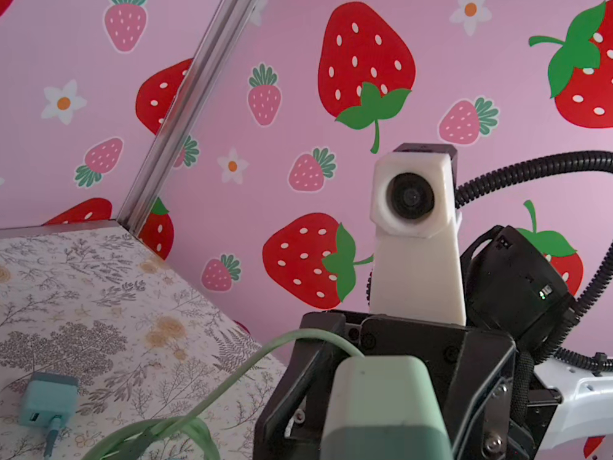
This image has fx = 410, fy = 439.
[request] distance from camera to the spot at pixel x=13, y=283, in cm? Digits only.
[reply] 60.6
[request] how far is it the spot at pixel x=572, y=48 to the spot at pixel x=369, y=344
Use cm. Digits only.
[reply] 63.1
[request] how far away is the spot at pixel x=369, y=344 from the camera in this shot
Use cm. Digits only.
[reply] 18.8
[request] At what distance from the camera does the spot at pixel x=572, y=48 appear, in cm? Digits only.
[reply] 59.1
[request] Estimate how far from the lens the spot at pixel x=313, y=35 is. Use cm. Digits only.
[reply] 75.1
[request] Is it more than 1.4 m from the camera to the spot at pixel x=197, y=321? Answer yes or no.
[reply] no
